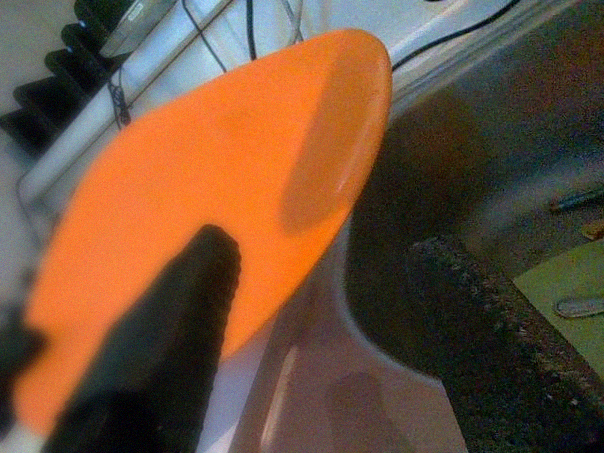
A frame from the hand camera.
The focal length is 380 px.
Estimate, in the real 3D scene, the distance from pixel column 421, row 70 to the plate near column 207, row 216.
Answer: Roughly 34.0 cm.
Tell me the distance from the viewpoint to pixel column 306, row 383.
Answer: Roughly 15.9 cm.
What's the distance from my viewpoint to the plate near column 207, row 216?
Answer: Roughly 19.8 cm.
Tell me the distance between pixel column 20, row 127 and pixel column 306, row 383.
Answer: Roughly 83.9 cm.
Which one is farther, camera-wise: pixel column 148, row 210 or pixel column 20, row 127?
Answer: Pixel column 20, row 127.
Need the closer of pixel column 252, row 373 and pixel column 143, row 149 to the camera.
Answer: Pixel column 252, row 373.
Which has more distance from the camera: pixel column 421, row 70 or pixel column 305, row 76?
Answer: Pixel column 421, row 70.
